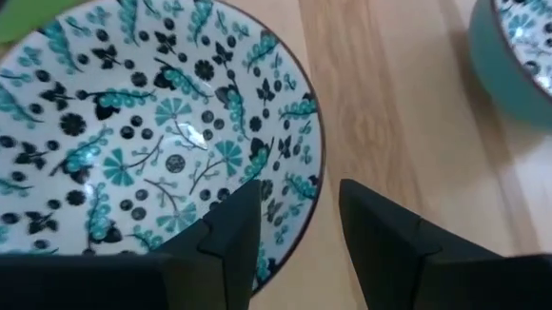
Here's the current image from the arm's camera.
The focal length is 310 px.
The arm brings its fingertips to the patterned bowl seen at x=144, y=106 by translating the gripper 7.1cm left, 2.2cm up and 4.3cm forward.
